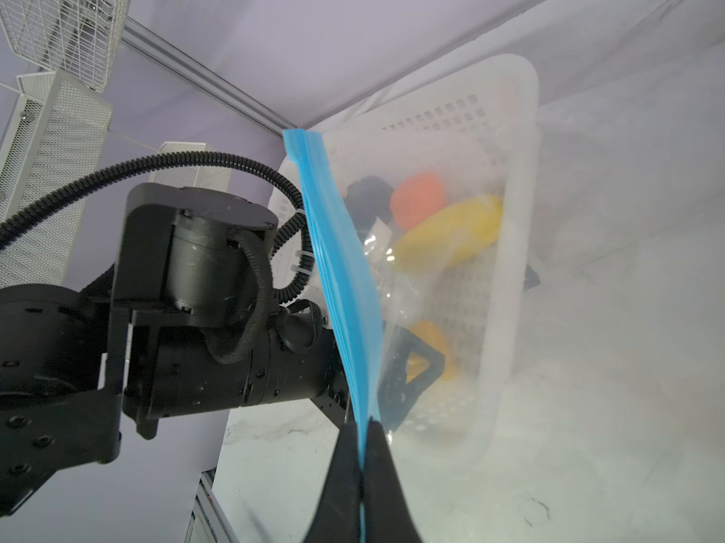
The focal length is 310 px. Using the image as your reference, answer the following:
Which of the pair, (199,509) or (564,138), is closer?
(564,138)

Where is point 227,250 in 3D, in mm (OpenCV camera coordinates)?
(-61, -9, 139)

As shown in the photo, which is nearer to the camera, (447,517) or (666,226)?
(666,226)

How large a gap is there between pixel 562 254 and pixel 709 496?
0.156m

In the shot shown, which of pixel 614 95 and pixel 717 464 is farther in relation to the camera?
pixel 614 95

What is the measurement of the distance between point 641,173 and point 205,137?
2.234ft

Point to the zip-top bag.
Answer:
(404,301)

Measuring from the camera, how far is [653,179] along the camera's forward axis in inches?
8.85

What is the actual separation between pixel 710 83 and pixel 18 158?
767 millimetres

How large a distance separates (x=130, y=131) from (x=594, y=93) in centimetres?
67.5

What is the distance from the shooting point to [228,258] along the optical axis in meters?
0.140

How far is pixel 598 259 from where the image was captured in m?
0.238

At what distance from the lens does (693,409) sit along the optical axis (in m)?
0.190

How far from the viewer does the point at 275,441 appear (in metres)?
0.490

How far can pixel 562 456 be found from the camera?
0.756ft

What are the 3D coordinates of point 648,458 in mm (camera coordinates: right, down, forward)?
(180, 110, 199)

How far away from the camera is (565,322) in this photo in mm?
246

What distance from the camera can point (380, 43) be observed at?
0.445m
